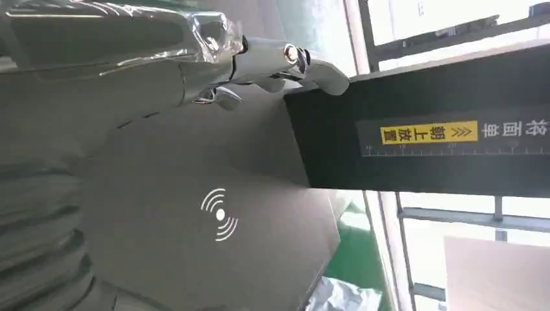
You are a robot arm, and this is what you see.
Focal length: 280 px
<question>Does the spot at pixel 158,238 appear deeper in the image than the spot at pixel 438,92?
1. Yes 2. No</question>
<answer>2. No</answer>
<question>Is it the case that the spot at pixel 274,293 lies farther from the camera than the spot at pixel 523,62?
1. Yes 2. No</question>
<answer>1. Yes</answer>
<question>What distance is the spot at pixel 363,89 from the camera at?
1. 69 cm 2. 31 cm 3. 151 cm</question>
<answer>2. 31 cm</answer>
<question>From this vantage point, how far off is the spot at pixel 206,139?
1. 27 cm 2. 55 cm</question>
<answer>1. 27 cm</answer>
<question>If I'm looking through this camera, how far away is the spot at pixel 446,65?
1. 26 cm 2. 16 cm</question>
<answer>1. 26 cm</answer>
